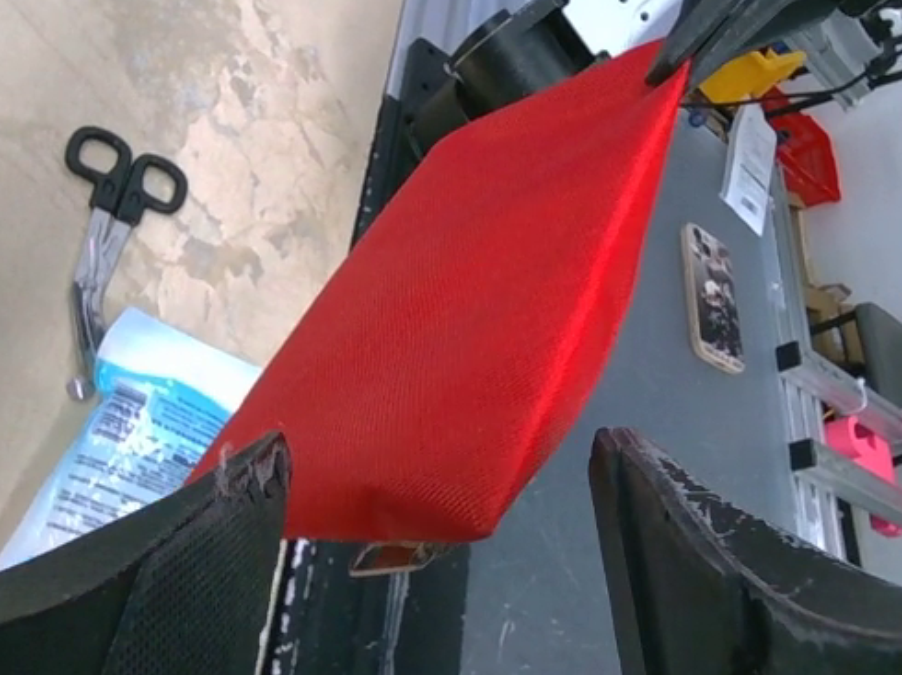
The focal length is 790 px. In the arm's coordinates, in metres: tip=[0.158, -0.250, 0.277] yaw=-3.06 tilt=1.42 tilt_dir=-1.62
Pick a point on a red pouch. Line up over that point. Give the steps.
Red pouch: pixel (424, 388)
Where the gripper would land: (456, 448)
Error right in the picture ≈ -0.001 m
Error up in the picture ≈ 0.016 m
Picture right, in the arm's axes = (cos(yaw), sin(yaw)) = (cos(-3.06), sin(-3.06)) = (-0.997, -0.082)
Picture up, in the arm's axes = (-sin(yaw), cos(yaw)) = (0.082, -0.997)
Move = error right × picture right + error up × picture up = -0.001 × (-0.997, -0.082) + 0.016 × (0.082, -0.997) = (0.002, -0.016) m
New position = tip + move = (0.158, -0.250) + (0.002, -0.016) = (0.160, -0.266) m
Distance to move = √(0.002² + (-0.016)²) = 0.016 m
Lined up before the move (within 0.02 m)? 0.016 < 0.02, so yes
